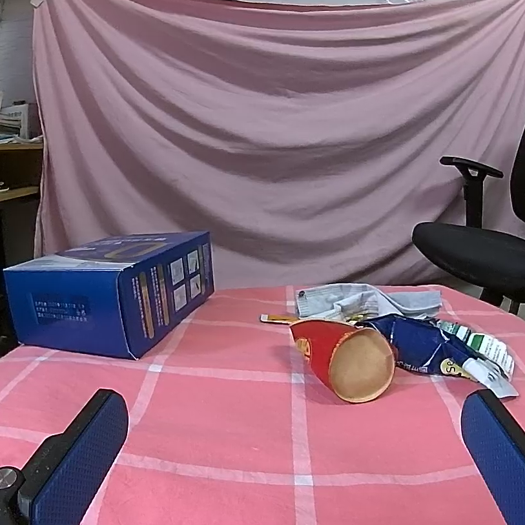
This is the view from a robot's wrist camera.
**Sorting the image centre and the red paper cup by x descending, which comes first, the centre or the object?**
the object

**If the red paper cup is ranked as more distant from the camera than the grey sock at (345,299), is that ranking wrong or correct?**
wrong

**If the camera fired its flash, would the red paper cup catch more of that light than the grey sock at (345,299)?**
yes

